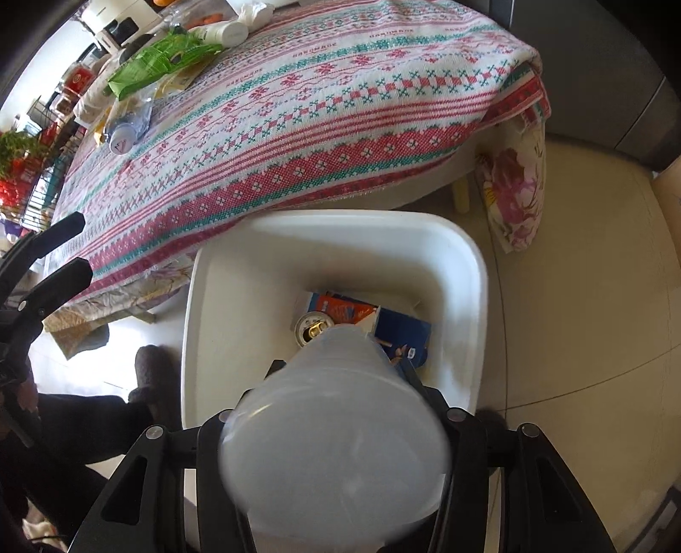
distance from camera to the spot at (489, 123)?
13.2 cm or so.
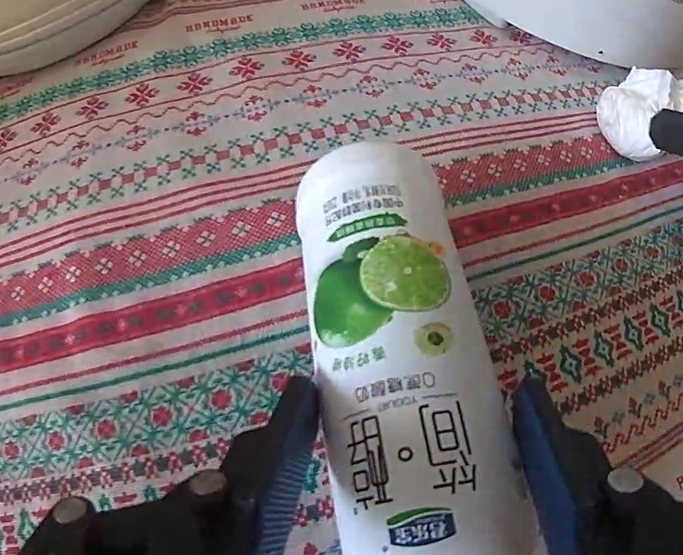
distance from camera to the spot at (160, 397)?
15.4 cm or so.
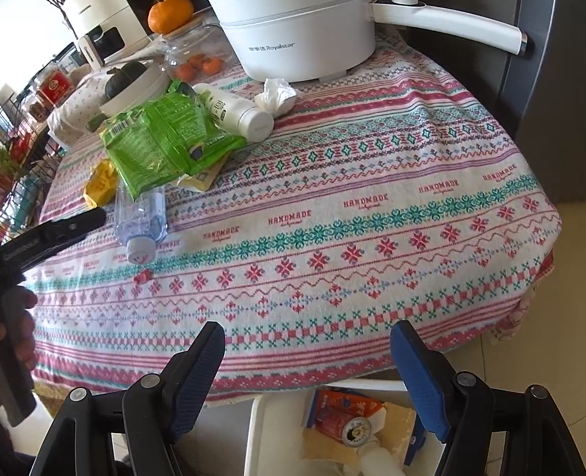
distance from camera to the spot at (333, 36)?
27.3 cm or so.
